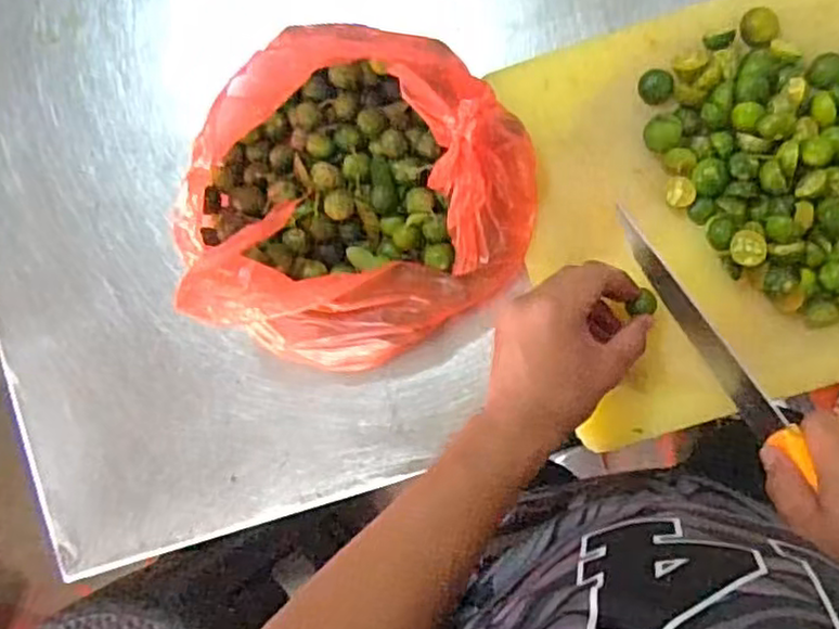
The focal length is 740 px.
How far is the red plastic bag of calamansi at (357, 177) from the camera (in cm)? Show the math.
Edges: (179, 197), (538, 197)
Physical size ≈ 26.8 cm
Size in pixels = 538 - 179 = 359 px
Distance = focal length × physical size / size in pixels = 740 × 26.8 / 359 = 55.2 cm
